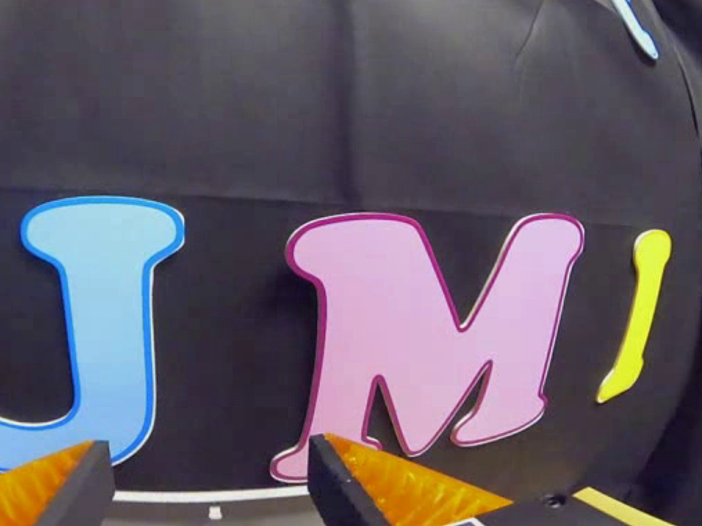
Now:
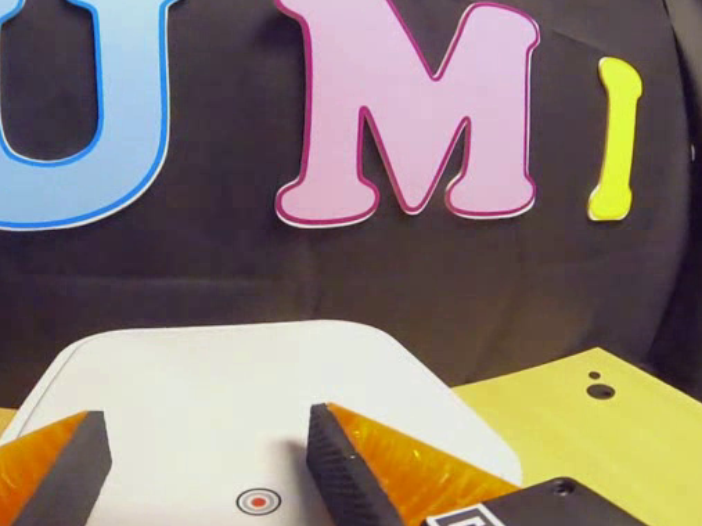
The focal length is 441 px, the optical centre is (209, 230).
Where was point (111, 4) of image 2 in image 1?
[82, 264]
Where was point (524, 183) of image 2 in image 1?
[536, 401]
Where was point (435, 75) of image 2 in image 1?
[463, 325]
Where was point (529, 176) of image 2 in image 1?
[543, 393]
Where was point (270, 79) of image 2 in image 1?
[272, 347]
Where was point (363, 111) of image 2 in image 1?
[377, 379]
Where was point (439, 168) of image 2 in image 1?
[450, 412]
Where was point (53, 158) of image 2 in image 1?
[31, 421]
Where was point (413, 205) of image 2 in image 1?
[416, 449]
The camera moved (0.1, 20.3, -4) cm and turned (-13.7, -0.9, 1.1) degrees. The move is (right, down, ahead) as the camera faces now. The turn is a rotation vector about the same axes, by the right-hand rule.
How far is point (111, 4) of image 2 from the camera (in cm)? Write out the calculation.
In image 1: (82, 264)
Lens distortion: too large to triangulate
Depth ~ 38.0 cm
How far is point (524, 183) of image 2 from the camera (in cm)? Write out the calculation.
In image 1: (536, 401)
Lens distortion: too large to triangulate
Depth ~ 47.0 cm
